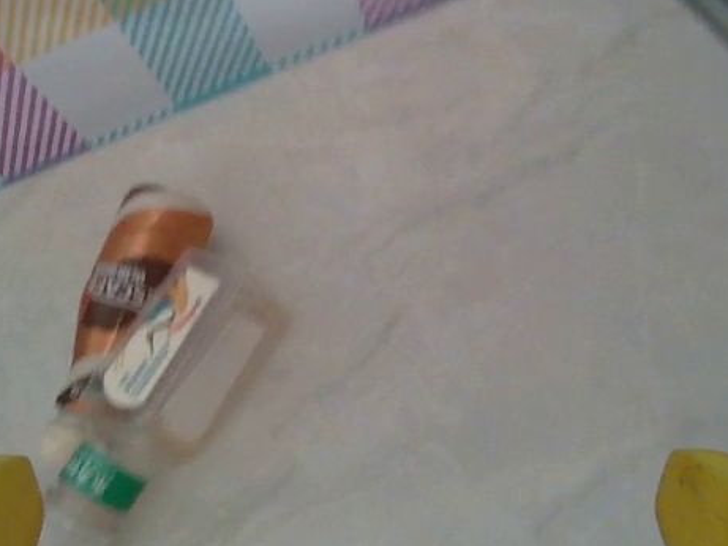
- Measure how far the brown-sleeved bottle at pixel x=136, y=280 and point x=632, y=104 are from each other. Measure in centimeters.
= 30.9
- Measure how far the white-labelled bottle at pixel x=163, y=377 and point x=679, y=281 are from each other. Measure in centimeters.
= 25.8
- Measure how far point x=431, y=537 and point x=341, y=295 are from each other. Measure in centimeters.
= 13.9
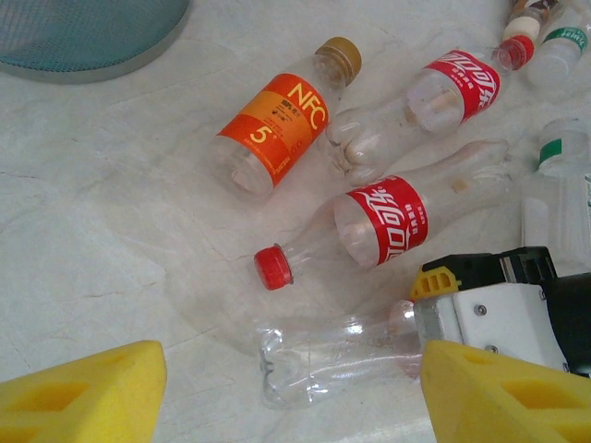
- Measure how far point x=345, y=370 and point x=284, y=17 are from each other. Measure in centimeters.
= 32.8
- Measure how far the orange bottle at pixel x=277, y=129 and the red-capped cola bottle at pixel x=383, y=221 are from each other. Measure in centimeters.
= 9.9
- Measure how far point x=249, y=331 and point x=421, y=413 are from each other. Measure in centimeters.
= 15.8
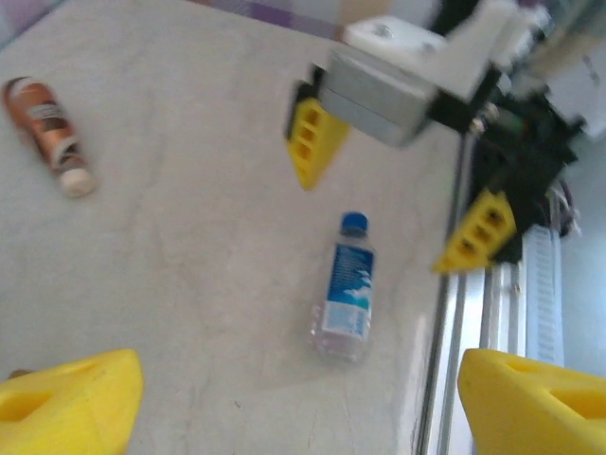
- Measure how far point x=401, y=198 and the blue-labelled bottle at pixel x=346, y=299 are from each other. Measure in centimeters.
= 19.4
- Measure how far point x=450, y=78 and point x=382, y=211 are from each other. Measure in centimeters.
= 35.4
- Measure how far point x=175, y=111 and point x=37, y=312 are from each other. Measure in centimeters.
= 31.1
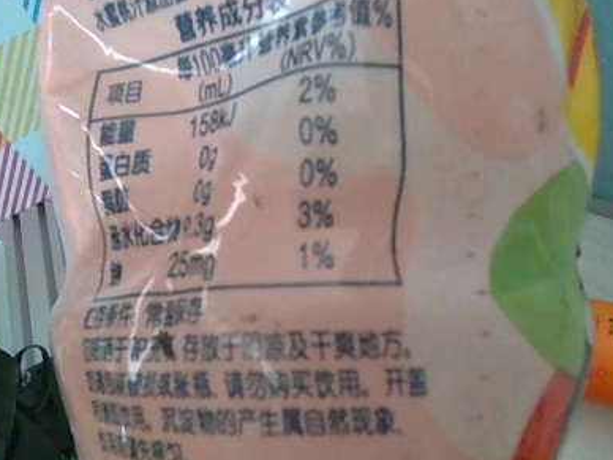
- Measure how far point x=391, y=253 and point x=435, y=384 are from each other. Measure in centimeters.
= 1.2
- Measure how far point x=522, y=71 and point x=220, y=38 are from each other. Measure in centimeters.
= 3.1
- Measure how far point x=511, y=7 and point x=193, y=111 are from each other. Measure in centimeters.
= 3.4
